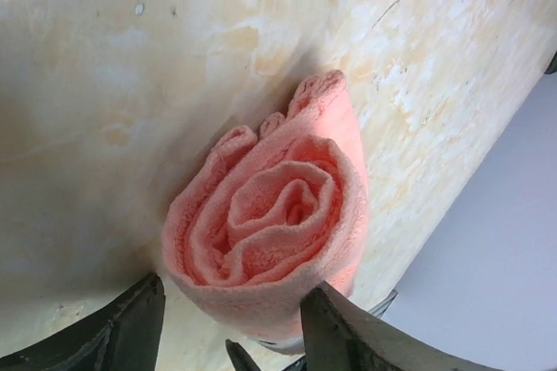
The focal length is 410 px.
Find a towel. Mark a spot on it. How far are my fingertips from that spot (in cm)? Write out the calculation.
Where the fingertips would meet: pixel (228, 282), depth ≈ 14.9 cm
Towel: pixel (265, 229), depth ≈ 12.6 cm
Forward = object depth - fingertip depth = 12.6 - 14.9 = -2.3 cm
Right of the fingertips ≈ 1.1 cm
Down from the fingertips ≈ -1.9 cm
Straight-line distance = √(forward² + right² + down²) = √((-2.3)² + 1.1² + (-1.9)²) = 3.2 cm
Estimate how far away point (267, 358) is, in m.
0.346
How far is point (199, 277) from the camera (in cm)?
12.9
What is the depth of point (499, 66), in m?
0.361
